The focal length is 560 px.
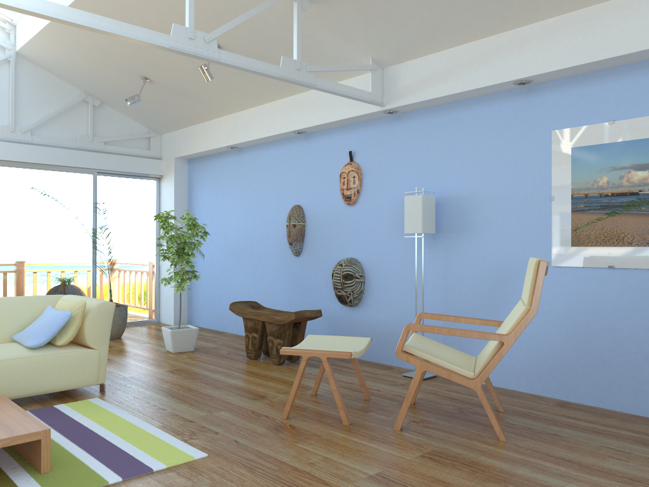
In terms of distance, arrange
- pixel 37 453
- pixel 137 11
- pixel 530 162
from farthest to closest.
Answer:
pixel 137 11, pixel 530 162, pixel 37 453

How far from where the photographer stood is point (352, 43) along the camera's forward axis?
4544 mm

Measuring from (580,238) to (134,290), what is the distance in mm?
5645

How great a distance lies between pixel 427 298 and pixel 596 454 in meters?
2.00

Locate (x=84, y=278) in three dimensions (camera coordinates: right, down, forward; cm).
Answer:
(-296, 43, 694)

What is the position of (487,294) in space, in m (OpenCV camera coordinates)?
(1.23, 0.39, 4.26)

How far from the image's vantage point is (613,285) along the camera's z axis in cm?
360

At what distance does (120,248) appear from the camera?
7315mm

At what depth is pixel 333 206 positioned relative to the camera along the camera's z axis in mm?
5475

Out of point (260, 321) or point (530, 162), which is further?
point (260, 321)

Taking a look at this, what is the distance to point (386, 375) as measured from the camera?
15.0 feet

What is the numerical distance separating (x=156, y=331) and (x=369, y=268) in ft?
10.2

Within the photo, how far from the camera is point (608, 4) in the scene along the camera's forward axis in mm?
3444

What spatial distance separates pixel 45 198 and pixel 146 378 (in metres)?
3.33

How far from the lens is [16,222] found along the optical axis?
642 centimetres

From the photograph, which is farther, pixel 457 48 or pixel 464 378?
pixel 457 48

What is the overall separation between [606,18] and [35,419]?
154 inches

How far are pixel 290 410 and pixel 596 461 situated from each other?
1673mm

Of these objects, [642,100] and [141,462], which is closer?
[141,462]

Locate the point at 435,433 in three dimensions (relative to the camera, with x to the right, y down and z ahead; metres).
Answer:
(0.62, 1.06, 3.15)

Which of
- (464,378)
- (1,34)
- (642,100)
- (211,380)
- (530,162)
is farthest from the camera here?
(1,34)

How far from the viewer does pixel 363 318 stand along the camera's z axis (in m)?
5.18

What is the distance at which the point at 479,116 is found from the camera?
431cm
